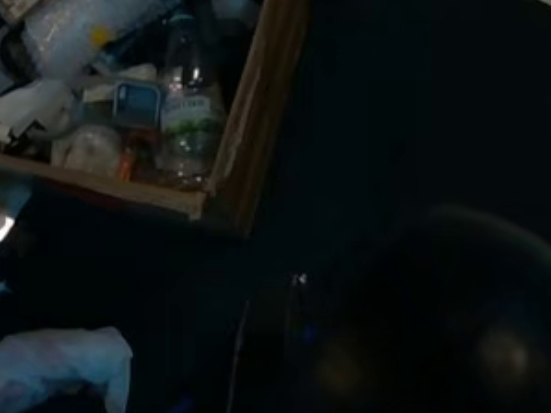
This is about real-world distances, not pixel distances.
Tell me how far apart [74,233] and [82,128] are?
0.115 meters

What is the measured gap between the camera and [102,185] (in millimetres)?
563

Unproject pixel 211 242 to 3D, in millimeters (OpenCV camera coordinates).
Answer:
(-59, 32, 685)

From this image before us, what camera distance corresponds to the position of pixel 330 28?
72.1cm

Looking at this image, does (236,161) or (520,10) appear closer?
(236,161)

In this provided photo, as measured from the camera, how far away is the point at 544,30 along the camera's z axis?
2.255 ft

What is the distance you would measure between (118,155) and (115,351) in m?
0.163

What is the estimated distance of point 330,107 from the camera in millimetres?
700

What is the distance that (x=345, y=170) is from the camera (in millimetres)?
683

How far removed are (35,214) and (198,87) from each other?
21.3 centimetres

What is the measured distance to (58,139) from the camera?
64.4 cm

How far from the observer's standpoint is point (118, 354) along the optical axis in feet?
2.032

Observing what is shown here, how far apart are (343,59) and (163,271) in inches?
10.34

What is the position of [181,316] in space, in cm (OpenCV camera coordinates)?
(-8.4, 9.7, 67.3)

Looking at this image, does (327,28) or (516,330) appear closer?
(516,330)

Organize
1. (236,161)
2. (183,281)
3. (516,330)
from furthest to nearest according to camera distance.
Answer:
(183,281), (236,161), (516,330)

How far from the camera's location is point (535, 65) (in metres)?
0.679

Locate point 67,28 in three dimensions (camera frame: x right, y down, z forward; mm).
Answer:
(-180, -154, 640)

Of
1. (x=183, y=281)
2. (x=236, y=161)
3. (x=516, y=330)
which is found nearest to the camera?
(x=516, y=330)

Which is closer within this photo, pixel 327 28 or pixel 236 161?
pixel 236 161

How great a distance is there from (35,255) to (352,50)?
357mm

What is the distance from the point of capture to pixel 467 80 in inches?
27.00

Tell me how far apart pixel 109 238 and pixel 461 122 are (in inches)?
13.53
